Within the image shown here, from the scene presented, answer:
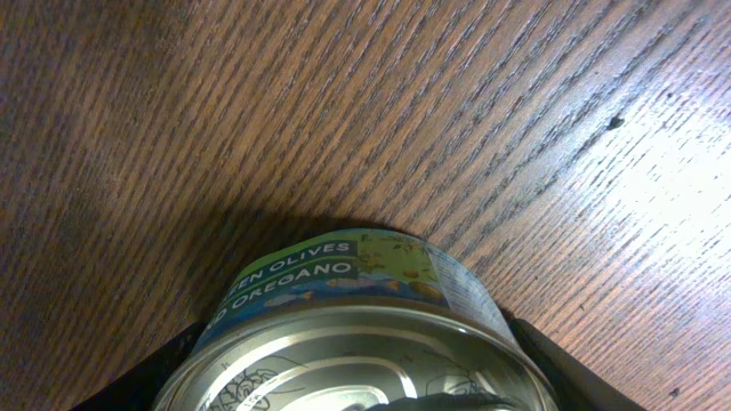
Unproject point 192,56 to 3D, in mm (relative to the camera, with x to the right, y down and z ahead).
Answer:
(-35, -31, 76)

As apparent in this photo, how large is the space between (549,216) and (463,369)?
44 millimetres

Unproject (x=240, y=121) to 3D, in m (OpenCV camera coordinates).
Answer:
(-0.026, -0.018, 0.080)

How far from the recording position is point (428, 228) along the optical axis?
8.7cm

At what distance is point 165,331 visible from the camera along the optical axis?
9.8 centimetres

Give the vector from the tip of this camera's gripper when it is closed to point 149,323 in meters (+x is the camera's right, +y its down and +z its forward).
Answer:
(-0.056, -0.003, 0.003)

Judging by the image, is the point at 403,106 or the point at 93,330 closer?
the point at 403,106

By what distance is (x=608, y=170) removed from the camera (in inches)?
3.21

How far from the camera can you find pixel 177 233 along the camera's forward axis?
0.292 ft

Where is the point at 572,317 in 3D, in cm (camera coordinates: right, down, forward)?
(5.4, 2.9, 9.4)

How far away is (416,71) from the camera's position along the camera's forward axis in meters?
0.076

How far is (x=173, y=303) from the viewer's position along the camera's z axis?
0.313 ft

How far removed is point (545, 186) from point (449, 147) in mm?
24

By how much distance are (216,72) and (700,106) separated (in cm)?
10.2

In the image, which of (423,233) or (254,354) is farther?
(423,233)

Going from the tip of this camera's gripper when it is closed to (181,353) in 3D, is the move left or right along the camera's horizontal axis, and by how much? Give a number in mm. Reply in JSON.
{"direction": "left", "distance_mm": 38}

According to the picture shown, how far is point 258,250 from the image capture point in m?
0.090

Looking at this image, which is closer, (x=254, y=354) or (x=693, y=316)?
(x=254, y=354)

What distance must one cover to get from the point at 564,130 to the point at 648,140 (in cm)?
1.8

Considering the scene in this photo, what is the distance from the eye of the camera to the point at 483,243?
0.289ft

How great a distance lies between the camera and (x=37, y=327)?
0.099 m

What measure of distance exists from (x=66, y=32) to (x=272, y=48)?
0.139ft

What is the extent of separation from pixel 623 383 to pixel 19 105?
0.164 meters

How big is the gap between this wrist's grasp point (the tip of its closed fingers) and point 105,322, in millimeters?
68
